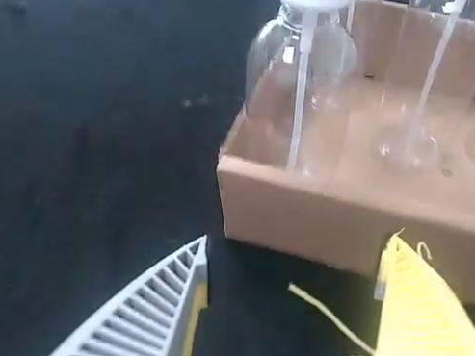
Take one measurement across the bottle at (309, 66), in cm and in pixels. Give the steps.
Real span ≈ 4.1 cm
Opposite edges: (246, 64), (353, 69)
Span in pixels = √((353 − 246)² + (69 − 64)²) = 107 px
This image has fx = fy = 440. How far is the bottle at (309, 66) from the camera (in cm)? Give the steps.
Depth = focal length × real span / span in pixels = 440 × 4.1 / 107 = 16.9 cm
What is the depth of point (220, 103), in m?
0.29
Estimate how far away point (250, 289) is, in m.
0.20
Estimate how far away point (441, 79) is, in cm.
19.7
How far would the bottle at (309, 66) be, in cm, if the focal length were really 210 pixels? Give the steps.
Depth = focal length × real span / span in pixels = 210 × 4.1 / 107 = 8.0 cm
